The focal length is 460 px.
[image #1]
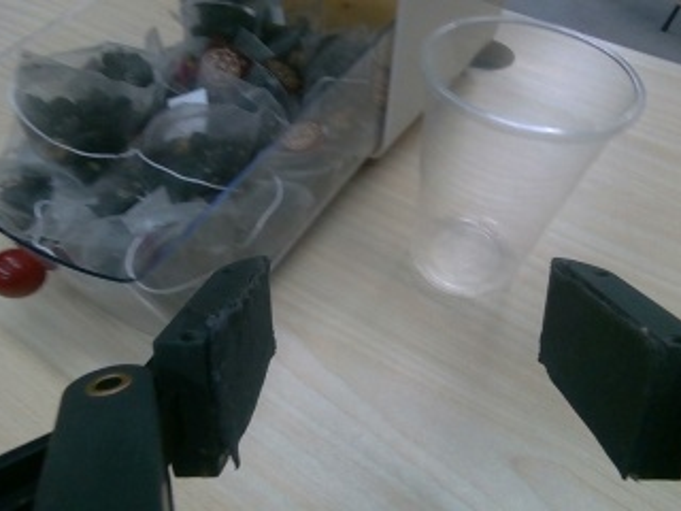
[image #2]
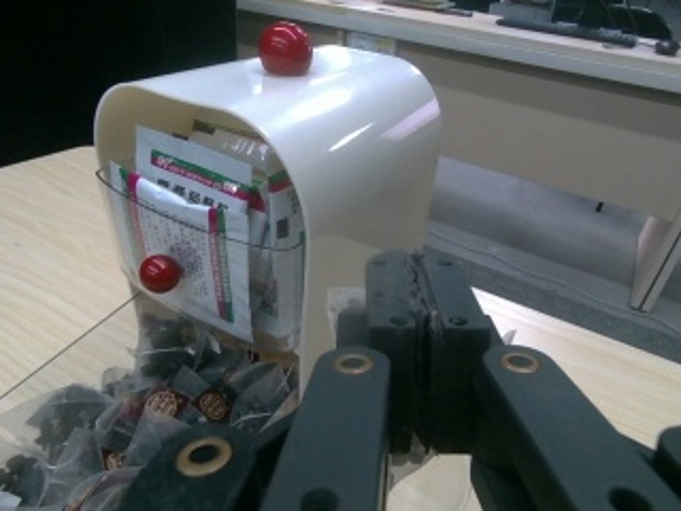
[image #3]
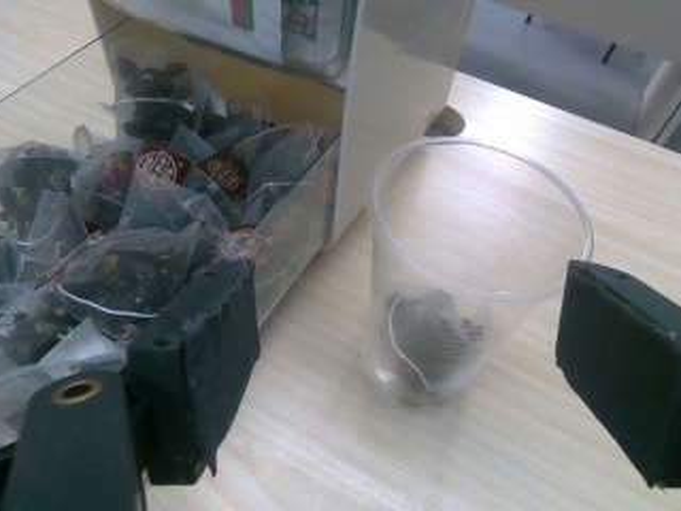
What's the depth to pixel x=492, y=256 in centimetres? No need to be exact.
18 cm
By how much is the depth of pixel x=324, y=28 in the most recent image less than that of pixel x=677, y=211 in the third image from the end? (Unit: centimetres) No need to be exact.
8 cm
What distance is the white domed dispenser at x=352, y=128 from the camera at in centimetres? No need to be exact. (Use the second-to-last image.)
21 cm
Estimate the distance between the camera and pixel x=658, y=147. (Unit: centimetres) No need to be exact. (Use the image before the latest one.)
126 cm
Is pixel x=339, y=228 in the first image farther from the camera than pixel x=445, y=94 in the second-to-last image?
no
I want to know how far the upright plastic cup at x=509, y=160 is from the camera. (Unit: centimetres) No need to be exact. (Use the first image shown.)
13 cm
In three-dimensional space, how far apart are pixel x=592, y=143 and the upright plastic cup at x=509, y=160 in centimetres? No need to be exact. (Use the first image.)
2 cm
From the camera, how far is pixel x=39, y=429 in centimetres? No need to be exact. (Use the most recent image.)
6 cm
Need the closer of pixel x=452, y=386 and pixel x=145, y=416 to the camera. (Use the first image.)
pixel x=145, y=416
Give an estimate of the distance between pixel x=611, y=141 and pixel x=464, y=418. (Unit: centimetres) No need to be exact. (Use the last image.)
27 cm
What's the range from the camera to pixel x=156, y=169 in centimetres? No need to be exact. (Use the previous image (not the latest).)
23 cm
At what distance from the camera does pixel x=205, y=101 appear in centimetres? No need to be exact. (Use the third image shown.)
20 cm
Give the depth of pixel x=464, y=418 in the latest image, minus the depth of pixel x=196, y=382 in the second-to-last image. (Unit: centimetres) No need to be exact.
-7 cm
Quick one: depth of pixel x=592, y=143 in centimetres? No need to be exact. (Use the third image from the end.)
12 cm
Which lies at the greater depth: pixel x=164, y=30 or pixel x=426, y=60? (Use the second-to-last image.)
pixel x=426, y=60
